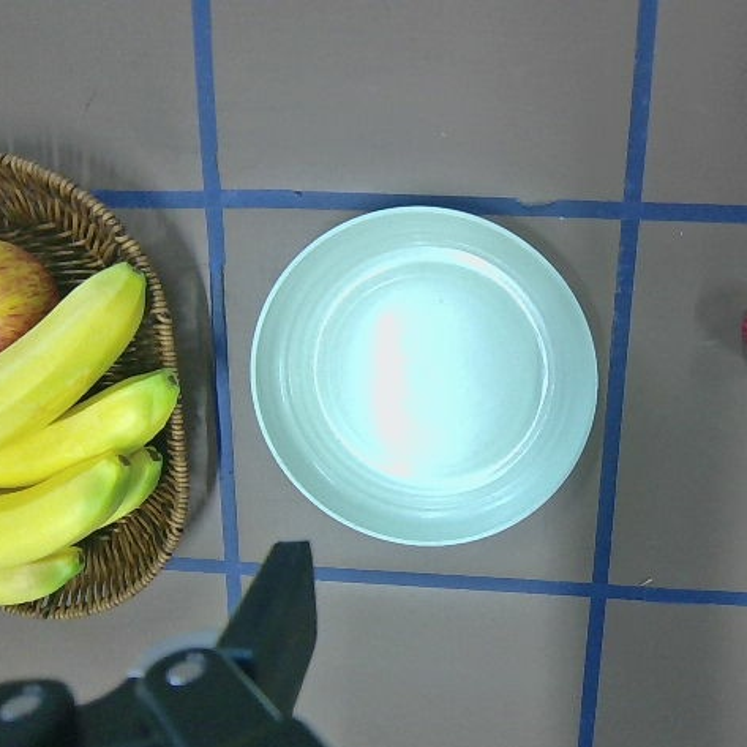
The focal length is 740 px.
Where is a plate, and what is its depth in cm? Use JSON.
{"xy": [425, 375], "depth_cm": 43.5}
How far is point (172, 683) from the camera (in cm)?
9.6
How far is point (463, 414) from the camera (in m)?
0.439
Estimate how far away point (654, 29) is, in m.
0.388
